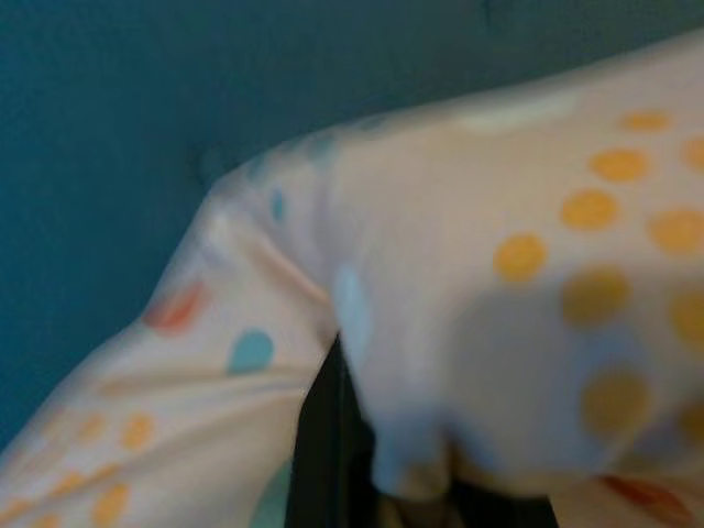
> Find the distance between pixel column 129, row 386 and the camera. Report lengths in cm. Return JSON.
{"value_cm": 10.3}
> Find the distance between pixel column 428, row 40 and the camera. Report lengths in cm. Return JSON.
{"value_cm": 31.1}
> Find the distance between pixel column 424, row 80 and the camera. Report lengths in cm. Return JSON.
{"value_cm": 31.3}
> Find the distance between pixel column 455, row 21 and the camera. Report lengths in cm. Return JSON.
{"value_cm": 31.7}
